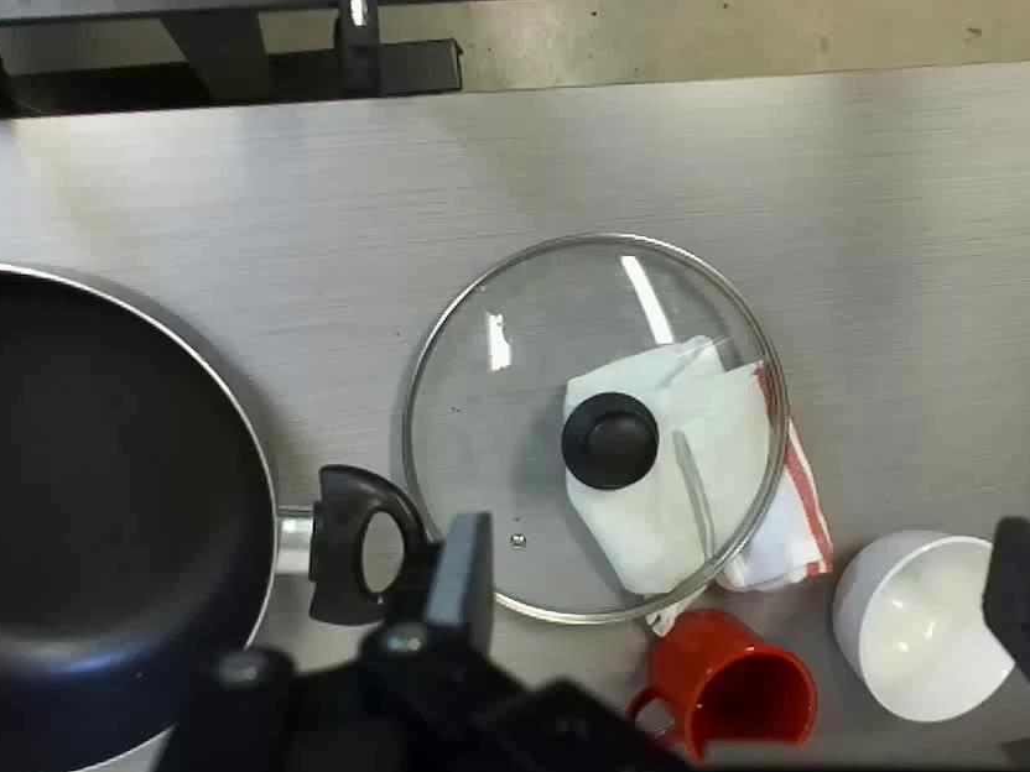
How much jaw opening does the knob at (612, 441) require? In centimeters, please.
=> 5.9 cm.
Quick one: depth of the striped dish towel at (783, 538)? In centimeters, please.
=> 60.2 cm.
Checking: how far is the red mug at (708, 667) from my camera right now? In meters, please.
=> 0.561 m.
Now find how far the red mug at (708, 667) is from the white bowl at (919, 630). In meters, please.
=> 0.182 m.
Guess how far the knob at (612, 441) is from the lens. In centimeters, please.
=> 53.4 cm.
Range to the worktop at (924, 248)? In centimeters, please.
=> 61.7 cm.
